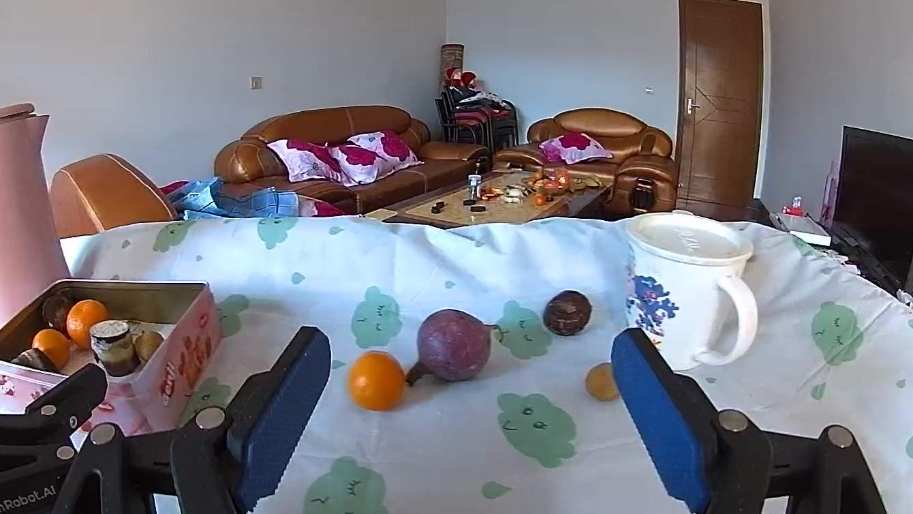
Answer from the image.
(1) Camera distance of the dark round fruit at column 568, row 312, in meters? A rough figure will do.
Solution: 0.32 meters
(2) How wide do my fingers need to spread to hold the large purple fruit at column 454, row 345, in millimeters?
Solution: 48 millimeters
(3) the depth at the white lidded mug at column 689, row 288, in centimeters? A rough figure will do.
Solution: 25 centimeters
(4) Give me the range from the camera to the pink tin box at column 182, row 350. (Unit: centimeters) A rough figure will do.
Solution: 23 centimeters
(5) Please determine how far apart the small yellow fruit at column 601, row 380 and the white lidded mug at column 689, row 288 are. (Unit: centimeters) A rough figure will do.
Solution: 8 centimeters
